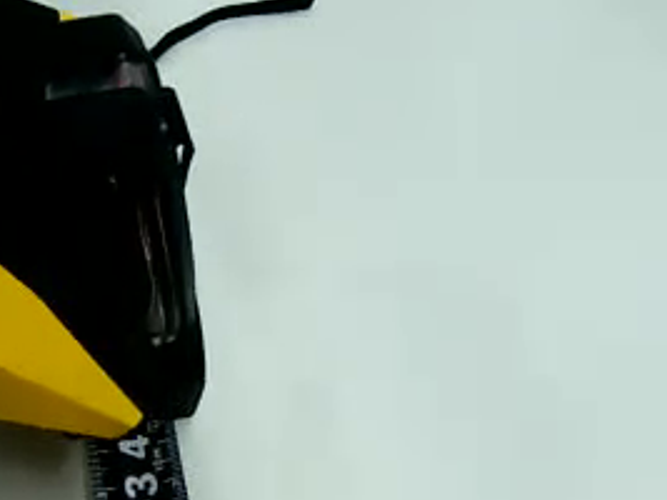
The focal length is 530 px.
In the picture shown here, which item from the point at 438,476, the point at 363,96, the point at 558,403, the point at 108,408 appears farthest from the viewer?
the point at 363,96

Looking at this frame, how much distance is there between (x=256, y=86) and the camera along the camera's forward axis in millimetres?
219

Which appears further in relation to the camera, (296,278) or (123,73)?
(296,278)

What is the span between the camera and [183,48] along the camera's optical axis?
0.229 meters

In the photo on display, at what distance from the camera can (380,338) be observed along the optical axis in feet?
0.521

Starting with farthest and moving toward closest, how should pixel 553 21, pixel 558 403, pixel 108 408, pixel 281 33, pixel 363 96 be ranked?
1. pixel 553 21
2. pixel 281 33
3. pixel 363 96
4. pixel 558 403
5. pixel 108 408

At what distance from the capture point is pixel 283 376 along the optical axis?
145 mm

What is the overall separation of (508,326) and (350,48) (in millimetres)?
153

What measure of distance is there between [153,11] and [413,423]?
23.3cm

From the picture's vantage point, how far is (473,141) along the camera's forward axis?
225 mm

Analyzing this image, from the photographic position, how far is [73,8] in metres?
0.244

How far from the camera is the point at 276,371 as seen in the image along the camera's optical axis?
14.6cm

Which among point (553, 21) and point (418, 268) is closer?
point (418, 268)

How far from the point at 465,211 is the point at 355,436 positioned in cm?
9.8

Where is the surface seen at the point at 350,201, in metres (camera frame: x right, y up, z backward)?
(0.007, 0.017, -0.189)

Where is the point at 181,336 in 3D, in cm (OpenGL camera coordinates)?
(-2.9, -1.6, -9.6)

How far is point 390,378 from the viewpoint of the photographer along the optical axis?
0.498 feet

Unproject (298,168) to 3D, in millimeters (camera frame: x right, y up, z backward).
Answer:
(-12, 30, -193)

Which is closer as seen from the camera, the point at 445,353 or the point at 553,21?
the point at 445,353

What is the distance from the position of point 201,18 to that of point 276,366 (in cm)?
18.0

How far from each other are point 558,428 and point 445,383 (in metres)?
0.044

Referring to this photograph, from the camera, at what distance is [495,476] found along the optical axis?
0.463 ft

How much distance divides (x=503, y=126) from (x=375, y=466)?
0.555ft
